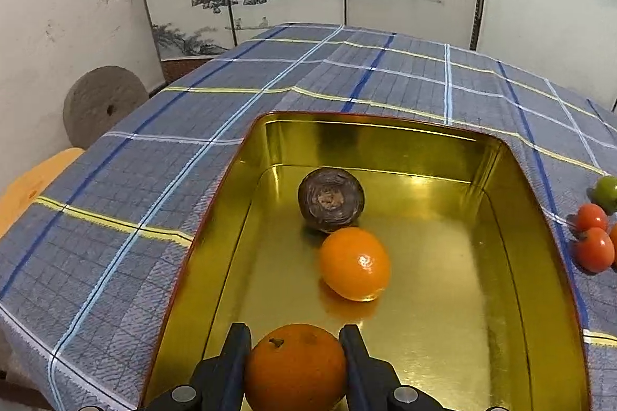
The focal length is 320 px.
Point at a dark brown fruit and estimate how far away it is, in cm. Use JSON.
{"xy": [331, 206], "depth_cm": 18.5}
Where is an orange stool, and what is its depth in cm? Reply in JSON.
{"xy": [29, 193], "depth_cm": 52.9}
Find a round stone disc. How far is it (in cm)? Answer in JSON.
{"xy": [105, 104], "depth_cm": 118.5}
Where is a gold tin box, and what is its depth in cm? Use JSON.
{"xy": [549, 293], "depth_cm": 12.4}
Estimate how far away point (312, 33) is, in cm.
48.9
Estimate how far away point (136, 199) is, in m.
0.234
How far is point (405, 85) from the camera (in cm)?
33.4
